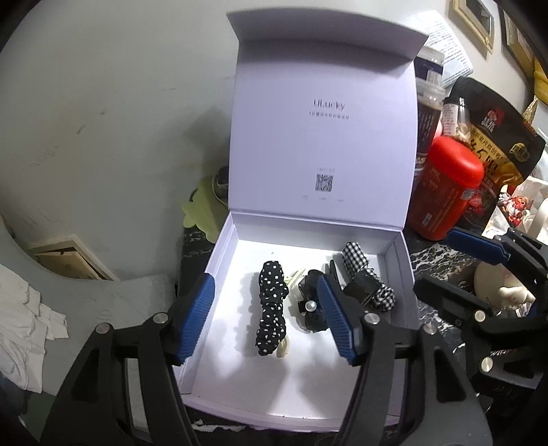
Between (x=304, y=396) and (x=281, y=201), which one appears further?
(x=281, y=201)

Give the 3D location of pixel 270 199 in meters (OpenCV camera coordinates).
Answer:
(0.003, -0.023, 0.247)

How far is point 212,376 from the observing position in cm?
17.5

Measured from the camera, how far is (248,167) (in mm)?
240

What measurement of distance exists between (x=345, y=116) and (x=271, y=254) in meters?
0.20

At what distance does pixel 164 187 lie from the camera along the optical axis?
0.40 meters

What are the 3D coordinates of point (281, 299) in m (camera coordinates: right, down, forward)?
(0.014, 0.078, 0.195)

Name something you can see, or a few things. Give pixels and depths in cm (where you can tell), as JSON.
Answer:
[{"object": "black snack bag", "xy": [497, 144]}, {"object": "red plastic canister", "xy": [445, 192], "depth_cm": 21.6}, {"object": "scuffed pale plaster wall", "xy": [120, 120], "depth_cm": 28.1}]

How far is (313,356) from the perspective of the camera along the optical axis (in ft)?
0.62

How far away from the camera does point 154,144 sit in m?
0.33

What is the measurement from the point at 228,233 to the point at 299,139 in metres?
0.14

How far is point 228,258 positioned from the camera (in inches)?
10.33

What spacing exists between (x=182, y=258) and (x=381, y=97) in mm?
339

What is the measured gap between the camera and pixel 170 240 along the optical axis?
0.51m

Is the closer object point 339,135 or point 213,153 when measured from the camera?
point 339,135

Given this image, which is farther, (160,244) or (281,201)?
(160,244)

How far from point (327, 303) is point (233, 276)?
180 mm

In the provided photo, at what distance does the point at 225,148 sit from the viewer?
0.37 meters
